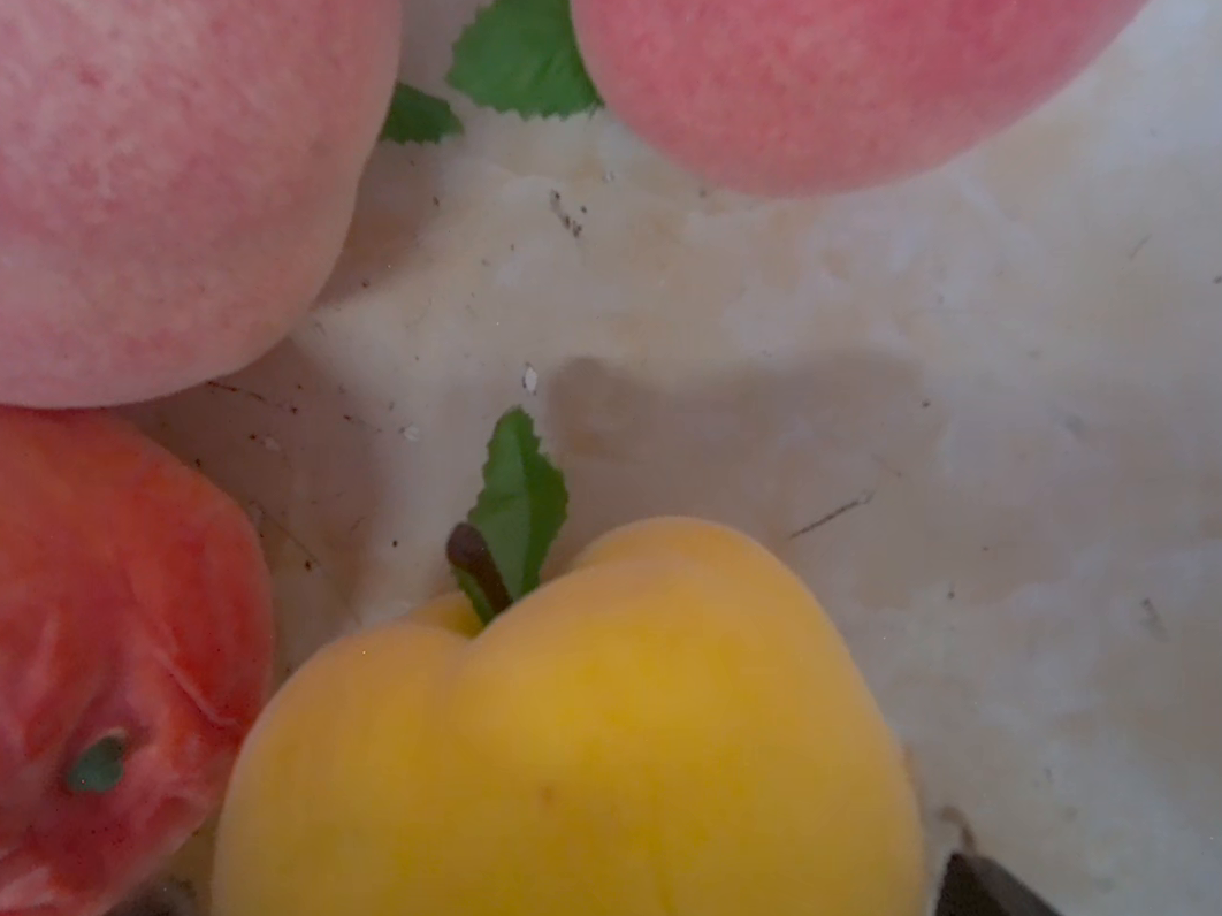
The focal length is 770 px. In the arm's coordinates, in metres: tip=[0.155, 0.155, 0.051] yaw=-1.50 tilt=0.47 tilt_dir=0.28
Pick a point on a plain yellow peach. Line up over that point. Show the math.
Plain yellow peach: pixel (563, 857)
Going straight down, the gripper lands at: (572, 914)
Offset right in the image ≈ 0.001 m
Offset up in the image ≈ 0.018 m
Image right, in the arm's axes = (cos(yaw), sin(yaw)) = (cos(-1.50), sin(-1.50)) = (0.071, -0.997)
Image up, in the arm's axes = (-sin(yaw), cos(yaw)) = (0.997, 0.071)
Move = offset right × image right + offset up × image up = 0.001 × (0.071, -0.997) + 0.018 × (0.997, 0.071) = (0.018, 0.000) m
New position = tip + move = (0.155, 0.155) + (0.018, 0.000) = (0.173, 0.155) m
Length of the move = √(0.018² + 0.000²) = 0.018 m
Lined up to begin with (within 0.02 m)? 0.018 < 0.02, so yes
